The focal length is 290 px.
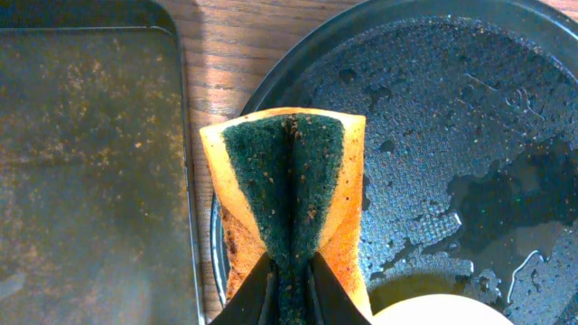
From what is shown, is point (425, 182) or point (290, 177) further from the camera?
point (425, 182)

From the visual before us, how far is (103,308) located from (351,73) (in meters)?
0.256

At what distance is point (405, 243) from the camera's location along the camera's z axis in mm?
238

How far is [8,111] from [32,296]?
13.3cm

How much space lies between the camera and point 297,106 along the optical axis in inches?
8.57

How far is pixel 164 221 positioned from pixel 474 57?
26.9 cm

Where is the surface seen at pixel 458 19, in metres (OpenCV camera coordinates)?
(0.126, -0.109, 0.220)

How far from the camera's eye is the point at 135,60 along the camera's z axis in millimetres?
205

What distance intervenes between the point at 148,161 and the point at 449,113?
0.233m

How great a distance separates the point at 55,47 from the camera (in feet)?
0.652

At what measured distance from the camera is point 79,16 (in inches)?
7.59

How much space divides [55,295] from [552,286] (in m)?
0.405

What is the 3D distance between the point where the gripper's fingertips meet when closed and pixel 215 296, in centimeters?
15.7

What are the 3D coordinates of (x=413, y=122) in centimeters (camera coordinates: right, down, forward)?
(9.5, -3.2, 22.9)

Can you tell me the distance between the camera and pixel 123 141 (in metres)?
0.209

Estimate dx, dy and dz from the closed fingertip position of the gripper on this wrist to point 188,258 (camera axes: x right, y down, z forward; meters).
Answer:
(-0.077, 0.038, 0.125)

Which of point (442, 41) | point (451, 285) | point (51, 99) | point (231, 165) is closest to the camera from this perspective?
point (231, 165)

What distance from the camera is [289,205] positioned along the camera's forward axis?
8.6 centimetres

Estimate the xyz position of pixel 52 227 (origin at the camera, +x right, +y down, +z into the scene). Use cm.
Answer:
(-17.2, 4.6, 20.9)

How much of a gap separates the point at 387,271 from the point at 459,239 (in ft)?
0.217

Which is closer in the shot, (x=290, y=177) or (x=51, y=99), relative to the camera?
(x=290, y=177)

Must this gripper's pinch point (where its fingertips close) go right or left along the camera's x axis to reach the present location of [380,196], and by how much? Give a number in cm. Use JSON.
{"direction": "right", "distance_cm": 7.2}

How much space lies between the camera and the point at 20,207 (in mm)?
205

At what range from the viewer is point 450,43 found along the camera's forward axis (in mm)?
225

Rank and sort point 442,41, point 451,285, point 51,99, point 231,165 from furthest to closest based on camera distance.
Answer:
point 451,285, point 442,41, point 51,99, point 231,165

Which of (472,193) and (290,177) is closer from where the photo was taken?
(290,177)

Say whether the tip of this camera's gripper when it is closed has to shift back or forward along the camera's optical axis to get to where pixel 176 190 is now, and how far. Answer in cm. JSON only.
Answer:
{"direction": "forward", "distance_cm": 12.0}
